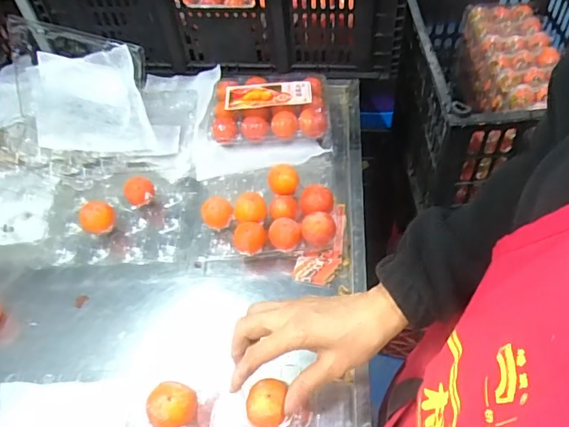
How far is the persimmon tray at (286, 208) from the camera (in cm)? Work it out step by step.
Opposite edges: (200, 214), (335, 205)
Actual span ≈ 18.9 cm
Apparent span = √((335 - 200)² + (214 - 205)²) = 135 px
Focal length ≈ 480 px
Distance from the camera = focal length · actual span / apparent span = 480 · 18.9 / 135 = 67.2 cm
